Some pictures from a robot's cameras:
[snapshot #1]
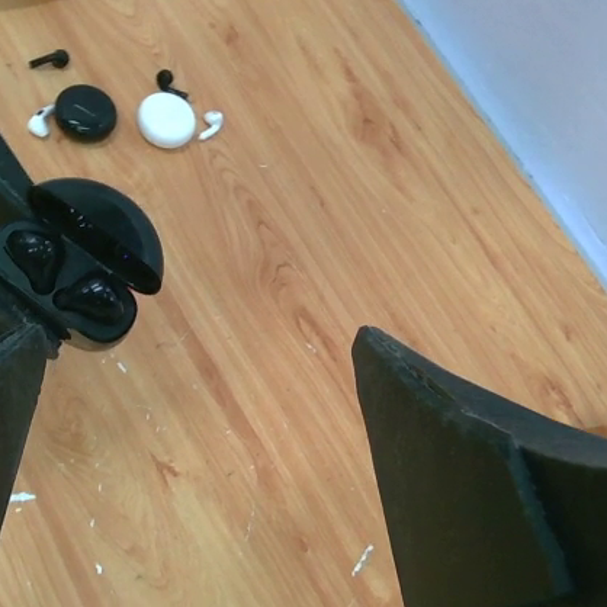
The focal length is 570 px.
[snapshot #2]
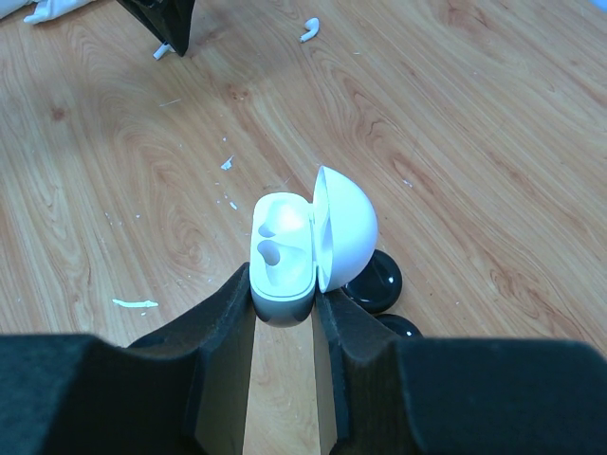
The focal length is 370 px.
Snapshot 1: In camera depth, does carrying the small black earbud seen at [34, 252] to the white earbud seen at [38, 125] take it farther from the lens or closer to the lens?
Farther
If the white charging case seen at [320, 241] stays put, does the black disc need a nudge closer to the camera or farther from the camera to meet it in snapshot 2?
Closer
